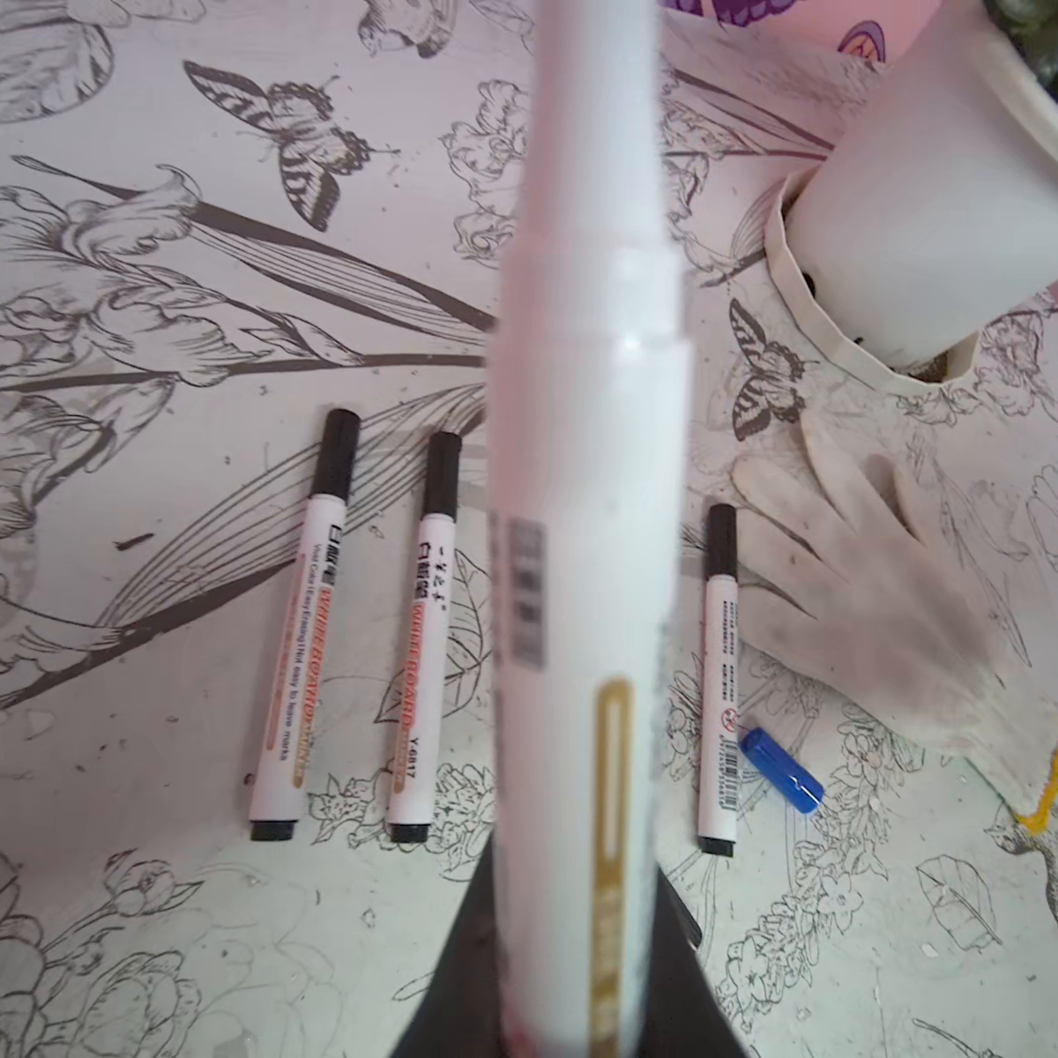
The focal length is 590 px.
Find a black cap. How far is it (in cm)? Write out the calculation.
Location: (336, 457)
Edge pixels: (329, 495), (344, 408)
Size in pixels = √((344 - 329)² + (495 - 408)²) = 88 px
Actual size ≈ 3.2 cm
Depth = focal length · actual size / size in pixels = 590 · 3.2 / 88 = 21.5 cm
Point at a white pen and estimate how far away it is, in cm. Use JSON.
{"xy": [435, 541], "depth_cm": 21.9}
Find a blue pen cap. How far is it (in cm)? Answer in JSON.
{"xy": [765, 755], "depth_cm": 24.3}
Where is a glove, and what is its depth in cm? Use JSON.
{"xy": [871, 619], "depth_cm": 29.3}
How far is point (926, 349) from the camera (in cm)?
36.2
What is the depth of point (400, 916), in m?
0.187
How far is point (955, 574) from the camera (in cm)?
33.4
